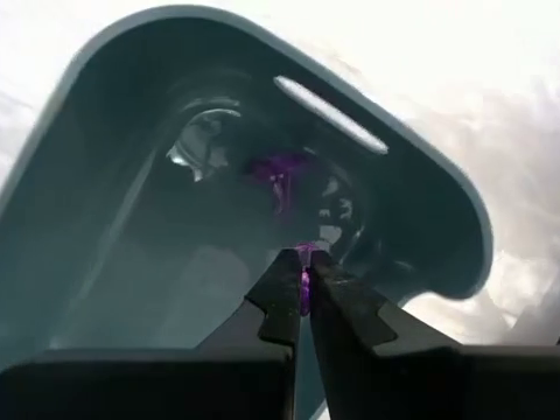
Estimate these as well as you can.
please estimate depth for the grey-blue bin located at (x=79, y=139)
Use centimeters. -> 9.1
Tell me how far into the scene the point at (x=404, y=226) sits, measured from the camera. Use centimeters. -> 12.4
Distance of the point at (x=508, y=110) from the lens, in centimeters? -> 14.0
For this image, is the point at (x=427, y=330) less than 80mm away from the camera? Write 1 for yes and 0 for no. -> 1
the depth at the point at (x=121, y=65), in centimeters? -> 8.4
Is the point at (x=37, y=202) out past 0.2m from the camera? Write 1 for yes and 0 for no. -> 0
